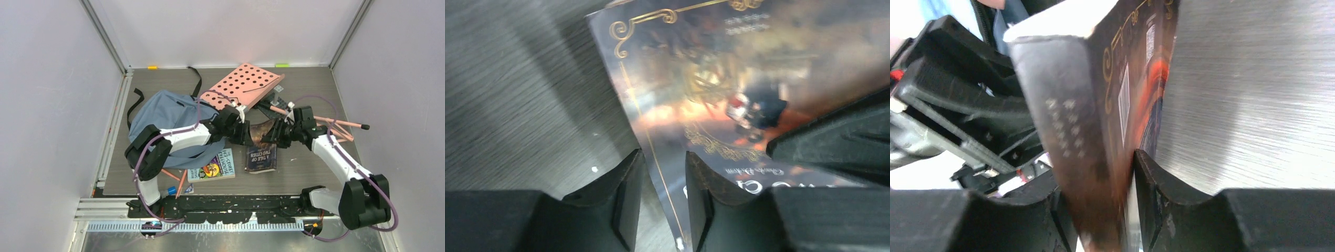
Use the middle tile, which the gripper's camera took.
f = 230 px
Q1. With a tolerance of 15 mm, is the gripper pointed at the cover @ (697, 104)?
(A) No
(B) Yes
A1. A

Q2. How deep is the cover @ (697, 104) relative to the fingertips, in the gripper's pointing direction? Measure in millimeters.
A2. 20 mm

